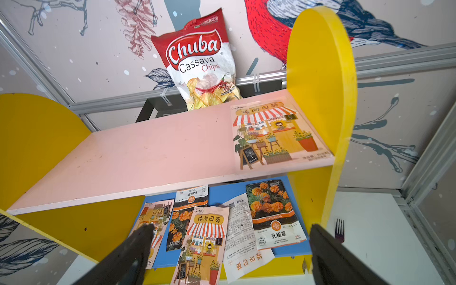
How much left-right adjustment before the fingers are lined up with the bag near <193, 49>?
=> 8.4 cm left
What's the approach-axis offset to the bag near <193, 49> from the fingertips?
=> 35.4 cm
